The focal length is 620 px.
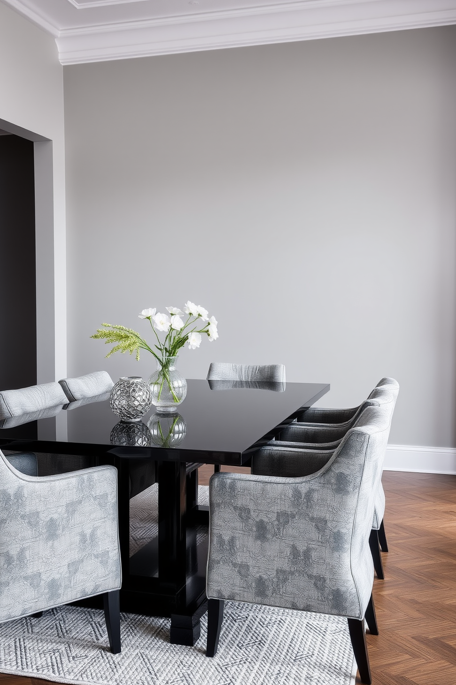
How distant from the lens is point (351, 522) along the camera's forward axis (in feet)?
6.28

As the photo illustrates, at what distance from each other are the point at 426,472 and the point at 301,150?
9.31ft

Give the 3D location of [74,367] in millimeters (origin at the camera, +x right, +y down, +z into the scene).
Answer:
(-1447, 235, 5840)

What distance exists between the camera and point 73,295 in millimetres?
5819

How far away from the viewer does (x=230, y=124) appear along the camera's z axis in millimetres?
5348

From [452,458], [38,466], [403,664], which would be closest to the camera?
[403,664]

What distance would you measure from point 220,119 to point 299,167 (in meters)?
0.83

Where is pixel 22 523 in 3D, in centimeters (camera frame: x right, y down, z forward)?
(-63, 55, 189)

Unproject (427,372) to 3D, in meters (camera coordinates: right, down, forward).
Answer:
(1.61, 0.24, 4.99)

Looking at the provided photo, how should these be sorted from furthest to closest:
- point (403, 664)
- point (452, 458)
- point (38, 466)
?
point (452, 458) > point (38, 466) > point (403, 664)

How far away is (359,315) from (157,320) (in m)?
2.89

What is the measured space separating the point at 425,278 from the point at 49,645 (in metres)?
3.89

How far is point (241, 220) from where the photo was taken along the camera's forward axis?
535cm

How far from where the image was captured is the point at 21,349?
6945mm

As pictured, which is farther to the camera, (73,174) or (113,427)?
(73,174)

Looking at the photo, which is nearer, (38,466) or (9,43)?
(38,466)

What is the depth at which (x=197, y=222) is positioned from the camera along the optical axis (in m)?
5.46

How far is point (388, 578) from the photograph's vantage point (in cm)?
289

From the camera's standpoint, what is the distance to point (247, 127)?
17.4 feet

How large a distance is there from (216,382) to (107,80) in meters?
3.22

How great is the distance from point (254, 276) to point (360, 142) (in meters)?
1.39

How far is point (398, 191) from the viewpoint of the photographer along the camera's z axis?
5.00 meters
